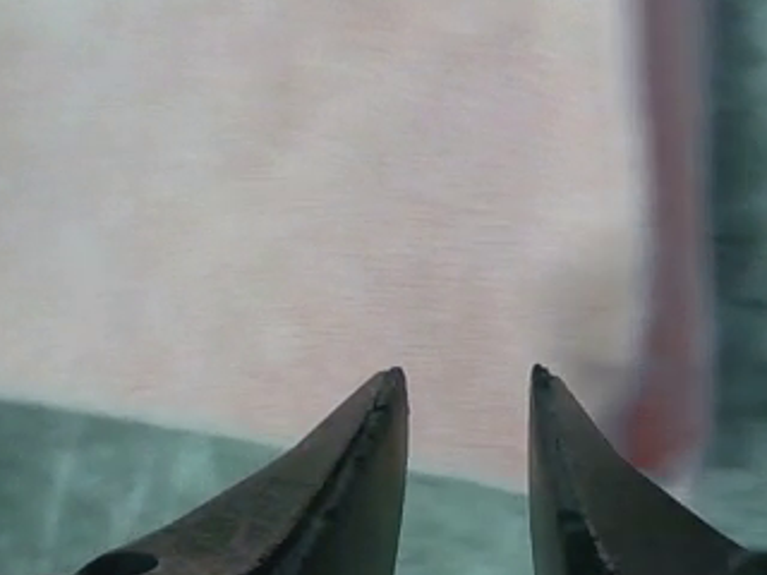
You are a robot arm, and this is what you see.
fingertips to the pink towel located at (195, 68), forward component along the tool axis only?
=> 0.082 metres
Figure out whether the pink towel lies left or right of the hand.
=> left
